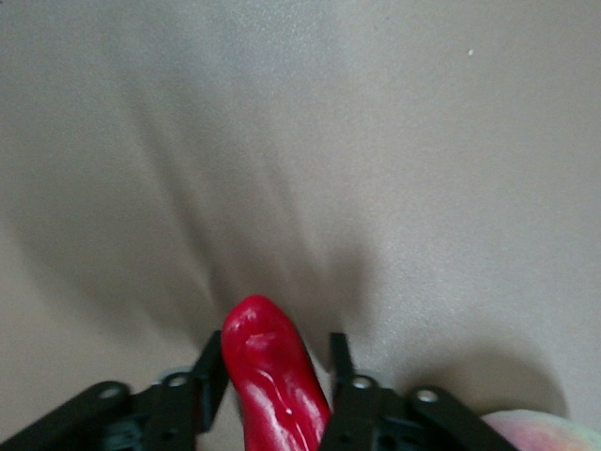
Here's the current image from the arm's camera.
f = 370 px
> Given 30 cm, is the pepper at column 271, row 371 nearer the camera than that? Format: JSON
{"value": true}
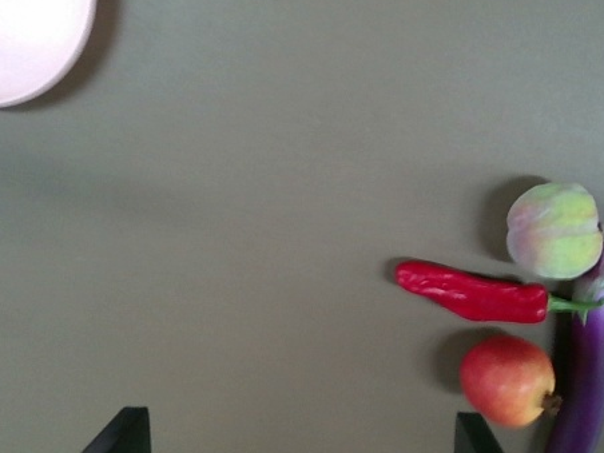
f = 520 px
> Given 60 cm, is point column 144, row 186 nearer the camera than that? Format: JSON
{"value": true}
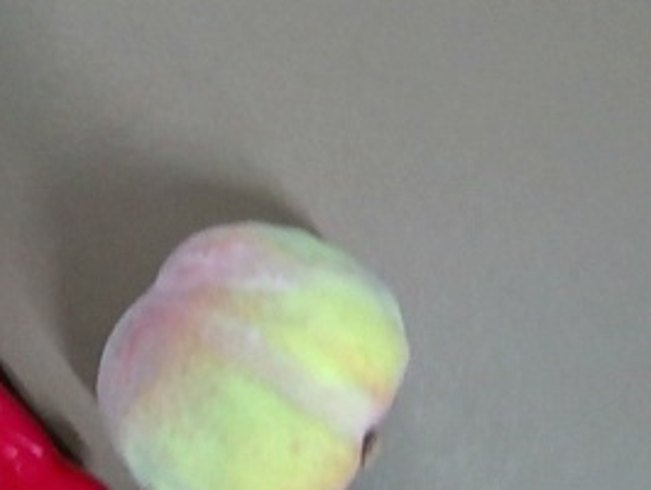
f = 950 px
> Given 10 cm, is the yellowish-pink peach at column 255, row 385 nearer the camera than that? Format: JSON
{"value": false}
